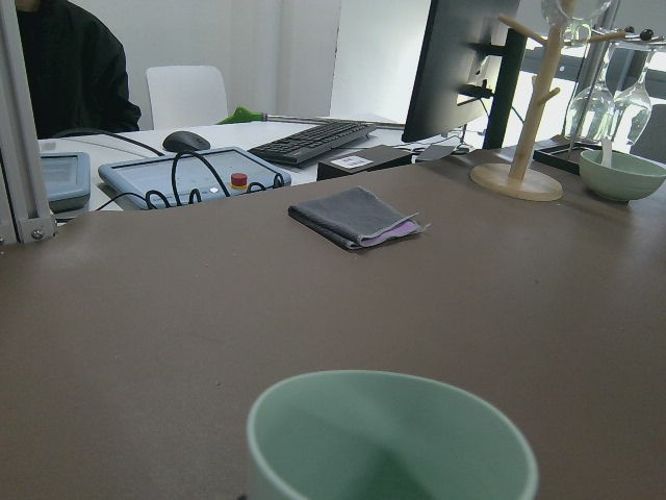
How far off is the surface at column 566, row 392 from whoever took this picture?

37 centimetres

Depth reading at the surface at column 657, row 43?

79 centimetres

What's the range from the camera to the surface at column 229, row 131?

127 centimetres

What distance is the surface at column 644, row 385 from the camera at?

38 centimetres

